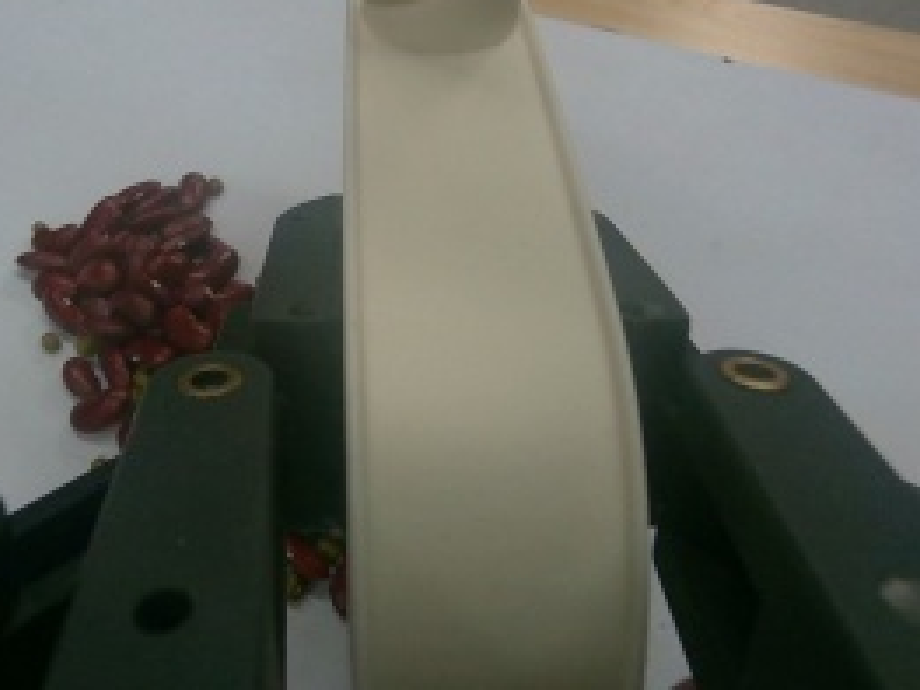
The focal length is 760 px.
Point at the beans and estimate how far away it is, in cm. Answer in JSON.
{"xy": [138, 285], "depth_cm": 18.0}
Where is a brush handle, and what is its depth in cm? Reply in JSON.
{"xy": [487, 285], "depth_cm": 7.5}
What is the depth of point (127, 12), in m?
0.29
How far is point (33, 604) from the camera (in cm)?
6.4
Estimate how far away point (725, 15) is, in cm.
35.0
